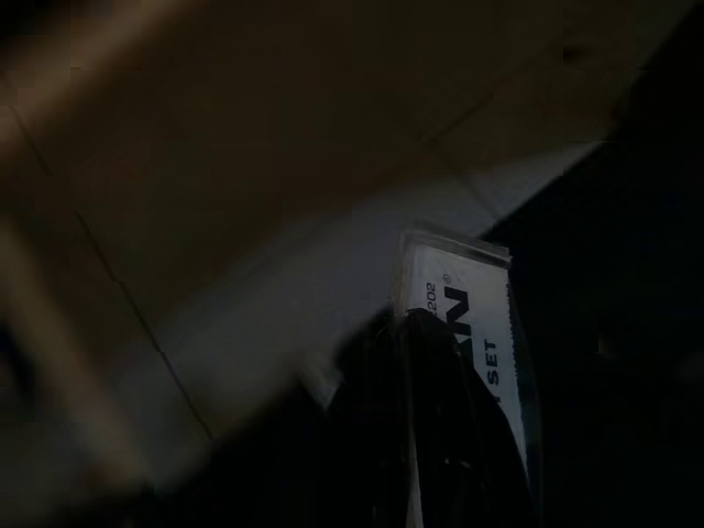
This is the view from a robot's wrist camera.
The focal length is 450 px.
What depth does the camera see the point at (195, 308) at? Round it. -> Approx. 81 centimetres.
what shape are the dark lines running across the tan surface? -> thin and mostly straight
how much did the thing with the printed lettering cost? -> can't tell from the photo
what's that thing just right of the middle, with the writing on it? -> it's a clear plastic packet with a white printed label.
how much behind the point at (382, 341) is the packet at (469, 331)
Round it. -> Approx. 4 centimetres.
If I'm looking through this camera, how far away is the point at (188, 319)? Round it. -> Approx. 81 centimetres.
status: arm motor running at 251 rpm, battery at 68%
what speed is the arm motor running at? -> the arm motor is running at 251 rpm.
